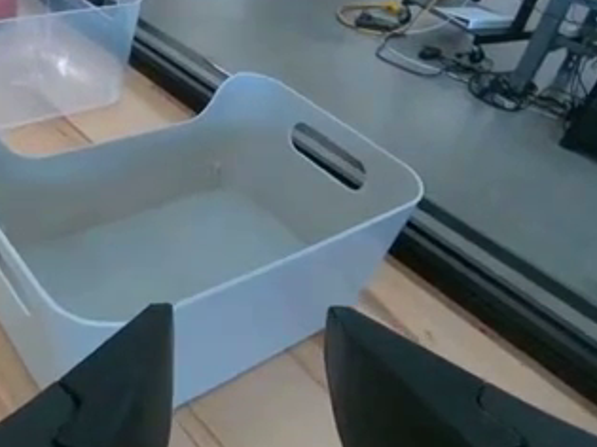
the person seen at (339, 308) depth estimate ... Not in frame
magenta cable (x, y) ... Not found
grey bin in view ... Yes
